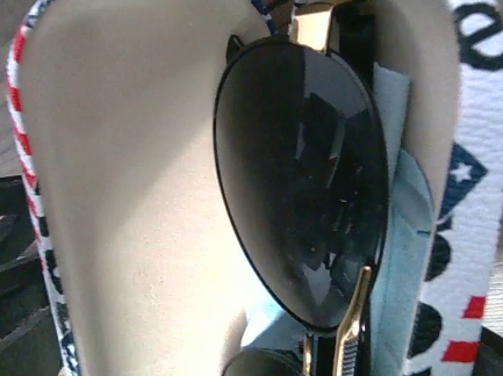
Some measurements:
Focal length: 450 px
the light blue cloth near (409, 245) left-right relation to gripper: right
